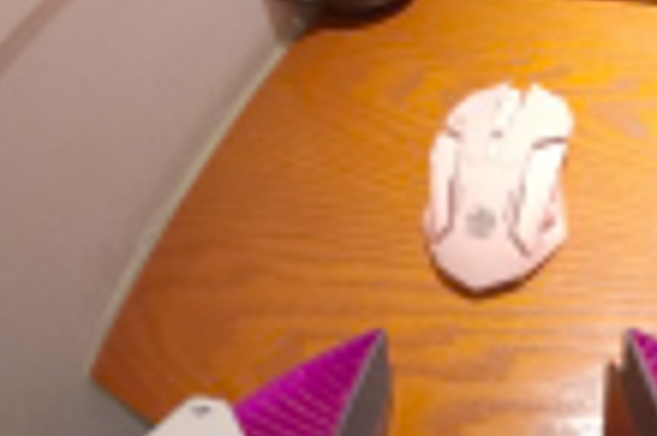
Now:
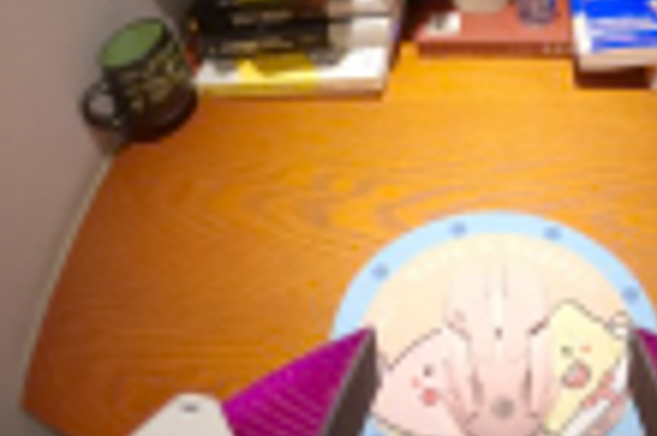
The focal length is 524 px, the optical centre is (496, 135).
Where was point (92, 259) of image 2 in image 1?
[253, 166]
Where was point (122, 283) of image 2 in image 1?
[308, 199]
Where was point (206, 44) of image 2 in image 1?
out of view
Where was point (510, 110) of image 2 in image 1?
out of view
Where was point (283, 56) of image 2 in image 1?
out of view
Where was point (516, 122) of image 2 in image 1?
out of view
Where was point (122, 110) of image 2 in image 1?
out of view
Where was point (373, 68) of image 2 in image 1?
out of view
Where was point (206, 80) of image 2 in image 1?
out of view
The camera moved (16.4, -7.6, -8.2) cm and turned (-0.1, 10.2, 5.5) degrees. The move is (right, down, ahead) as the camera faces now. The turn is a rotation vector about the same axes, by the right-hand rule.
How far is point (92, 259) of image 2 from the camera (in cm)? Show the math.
In image 1: (253, 166)
Lens distortion: too large to triangulate
Depth by eye ~ 35.3 cm
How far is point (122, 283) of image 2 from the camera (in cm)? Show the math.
In image 1: (308, 199)
Lens distortion: too large to triangulate
Depth by eye ~ 34.0 cm
